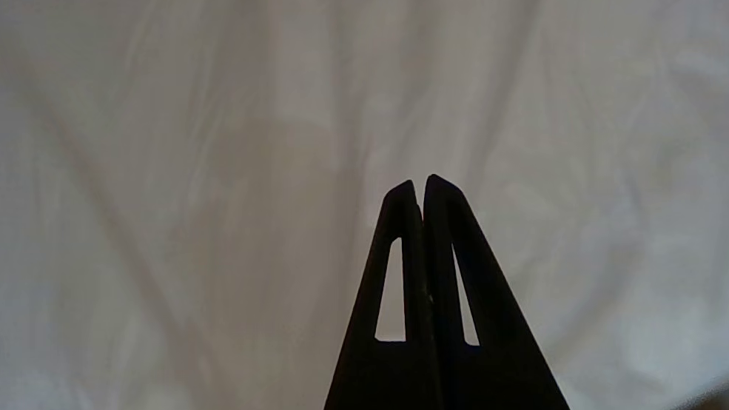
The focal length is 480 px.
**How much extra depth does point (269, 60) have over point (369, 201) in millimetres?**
49

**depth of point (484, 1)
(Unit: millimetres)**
343

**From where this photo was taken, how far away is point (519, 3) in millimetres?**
339

